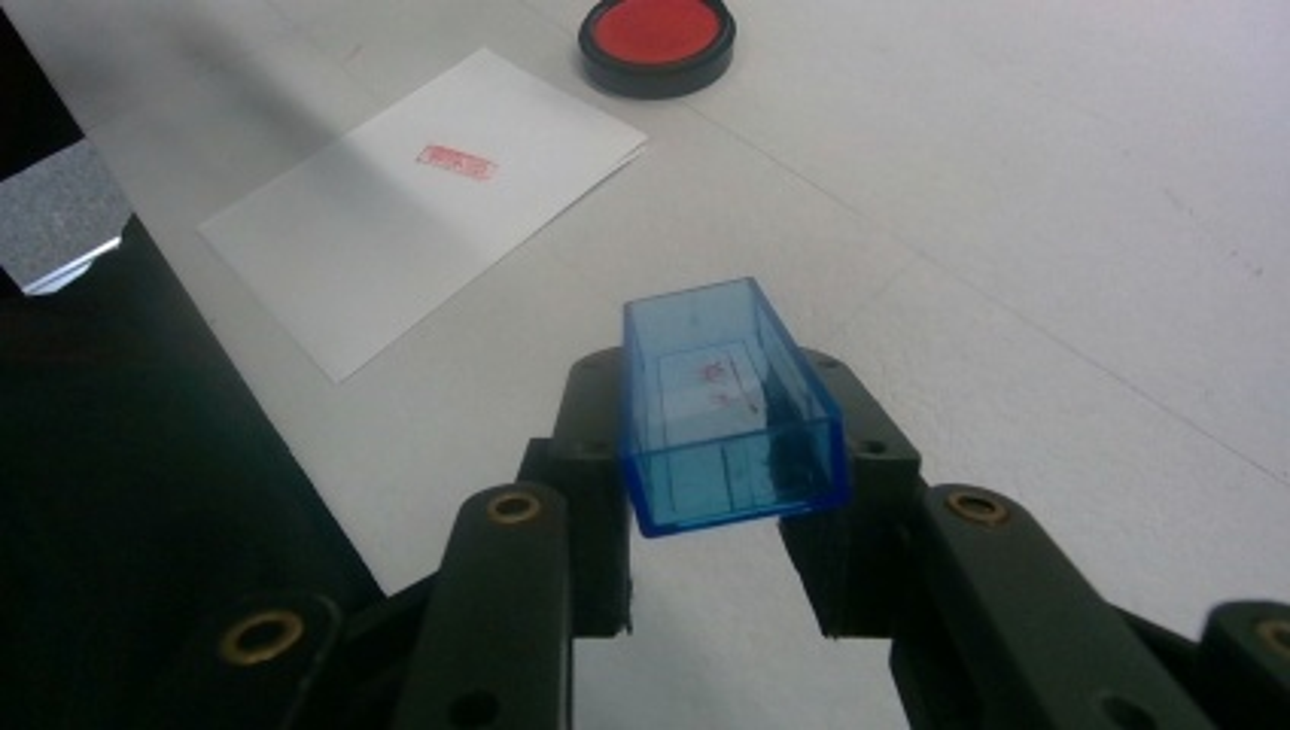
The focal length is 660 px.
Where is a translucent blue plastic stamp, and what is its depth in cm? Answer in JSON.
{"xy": [731, 451], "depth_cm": 7.4}
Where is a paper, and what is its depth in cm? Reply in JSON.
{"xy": [360, 238], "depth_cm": 25.1}
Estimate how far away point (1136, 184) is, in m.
0.243
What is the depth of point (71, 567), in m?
0.193
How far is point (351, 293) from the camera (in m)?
0.237
